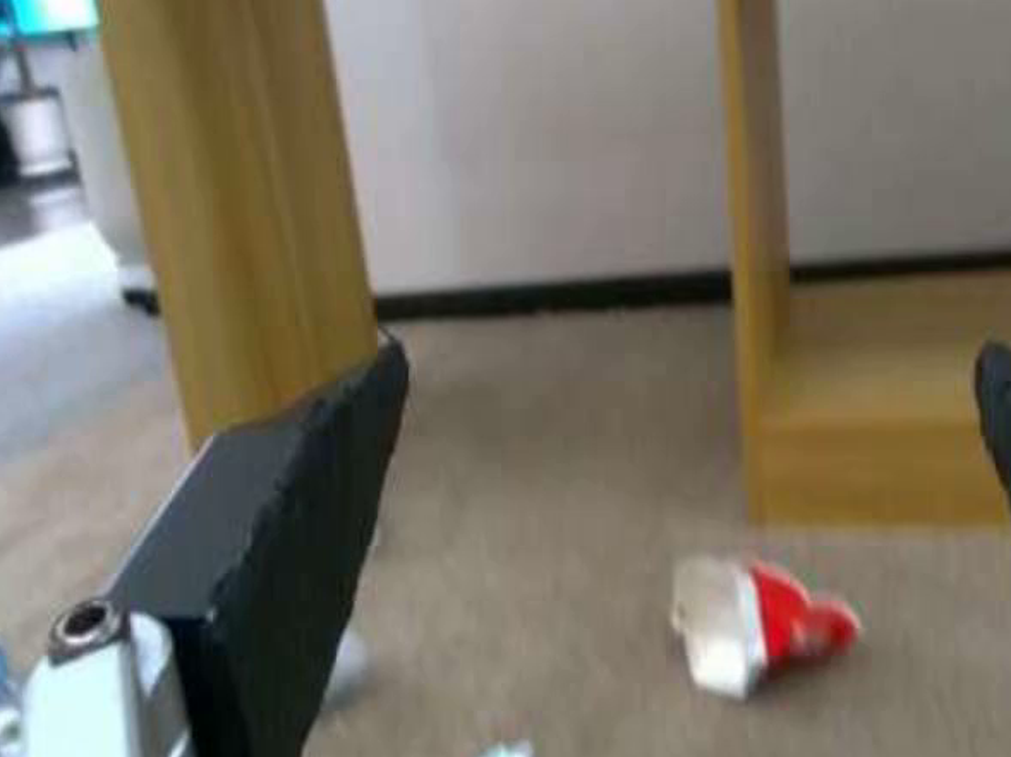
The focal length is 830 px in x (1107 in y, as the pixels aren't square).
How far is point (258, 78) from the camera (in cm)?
109.1
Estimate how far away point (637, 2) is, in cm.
137.1
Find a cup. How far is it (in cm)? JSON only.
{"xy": [759, 623], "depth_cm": 60.8}
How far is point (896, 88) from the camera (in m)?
1.277
